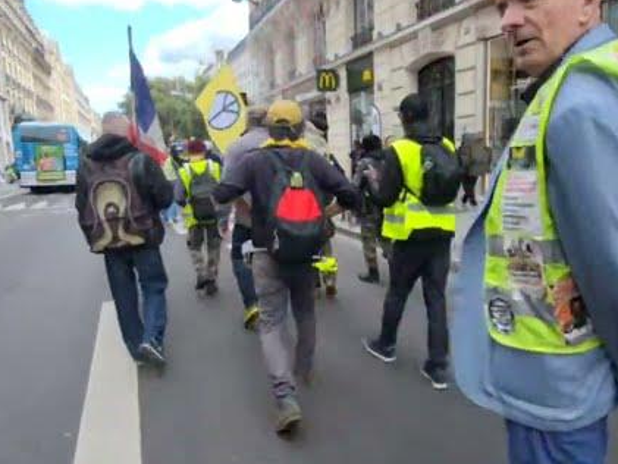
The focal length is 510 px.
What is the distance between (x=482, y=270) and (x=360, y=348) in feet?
8.79

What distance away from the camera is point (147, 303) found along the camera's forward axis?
383 cm

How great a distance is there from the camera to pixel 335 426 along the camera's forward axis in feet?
9.61

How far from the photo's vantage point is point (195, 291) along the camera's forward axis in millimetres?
5841

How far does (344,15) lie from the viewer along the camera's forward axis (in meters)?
18.7

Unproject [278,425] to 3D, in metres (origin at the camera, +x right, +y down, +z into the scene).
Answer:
(-0.17, 1.07, 2.83)

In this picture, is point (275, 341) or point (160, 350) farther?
point (160, 350)

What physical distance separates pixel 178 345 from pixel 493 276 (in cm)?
332

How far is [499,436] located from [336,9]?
62.9ft

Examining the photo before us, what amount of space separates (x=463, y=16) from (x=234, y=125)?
8.16 meters

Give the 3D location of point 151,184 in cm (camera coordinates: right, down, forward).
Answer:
(-112, -34, 354)

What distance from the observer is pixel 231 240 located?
463 cm

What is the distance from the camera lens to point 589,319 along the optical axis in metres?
1.31

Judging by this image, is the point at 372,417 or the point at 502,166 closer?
the point at 502,166

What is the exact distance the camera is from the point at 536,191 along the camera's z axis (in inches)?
50.8

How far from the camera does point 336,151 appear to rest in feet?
65.7

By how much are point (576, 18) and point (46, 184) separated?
2563cm

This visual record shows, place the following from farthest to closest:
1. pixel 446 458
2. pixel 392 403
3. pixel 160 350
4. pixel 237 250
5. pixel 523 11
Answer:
pixel 237 250 > pixel 160 350 > pixel 392 403 > pixel 446 458 > pixel 523 11

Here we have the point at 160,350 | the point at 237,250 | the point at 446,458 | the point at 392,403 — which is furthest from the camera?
the point at 237,250

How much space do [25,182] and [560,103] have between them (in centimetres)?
2646

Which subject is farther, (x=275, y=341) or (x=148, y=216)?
(x=148, y=216)

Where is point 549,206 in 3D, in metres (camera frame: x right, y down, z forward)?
(0.59, -0.06, 1.27)

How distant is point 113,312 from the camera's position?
16.8 feet
